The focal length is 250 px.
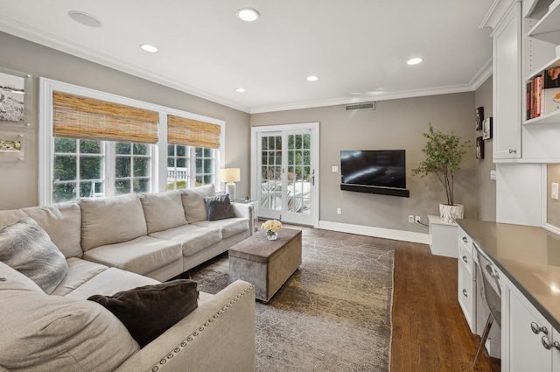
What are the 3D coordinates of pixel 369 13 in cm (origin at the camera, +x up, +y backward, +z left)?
(144, -209, -75)

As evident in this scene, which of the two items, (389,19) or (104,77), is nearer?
(389,19)

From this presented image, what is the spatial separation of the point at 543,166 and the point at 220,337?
2496mm

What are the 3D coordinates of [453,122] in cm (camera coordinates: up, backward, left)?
(102, -399, -277)

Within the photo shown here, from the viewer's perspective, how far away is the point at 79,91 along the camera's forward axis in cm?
276

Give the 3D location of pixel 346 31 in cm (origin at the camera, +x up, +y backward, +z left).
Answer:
(146, -237, -63)

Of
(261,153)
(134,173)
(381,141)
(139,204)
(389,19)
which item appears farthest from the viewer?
(261,153)

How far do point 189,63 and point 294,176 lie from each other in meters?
2.94

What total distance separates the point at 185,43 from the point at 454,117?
13.2 ft

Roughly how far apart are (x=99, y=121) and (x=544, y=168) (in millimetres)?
4317

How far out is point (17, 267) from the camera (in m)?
1.49

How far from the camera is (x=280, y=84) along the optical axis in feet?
12.9

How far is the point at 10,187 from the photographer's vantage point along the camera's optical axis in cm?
234

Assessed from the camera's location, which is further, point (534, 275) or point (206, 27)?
point (206, 27)

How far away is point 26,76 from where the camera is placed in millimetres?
2373

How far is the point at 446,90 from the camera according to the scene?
3973 millimetres

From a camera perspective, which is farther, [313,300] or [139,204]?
[139,204]

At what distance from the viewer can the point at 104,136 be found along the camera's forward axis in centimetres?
303

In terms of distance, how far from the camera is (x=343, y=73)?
3.43 meters

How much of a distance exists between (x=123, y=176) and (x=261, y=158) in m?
2.91

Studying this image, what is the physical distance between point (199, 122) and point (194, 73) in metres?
0.98

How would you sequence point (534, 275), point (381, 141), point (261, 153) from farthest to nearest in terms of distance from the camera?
1. point (261, 153)
2. point (381, 141)
3. point (534, 275)

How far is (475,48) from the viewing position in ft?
8.90
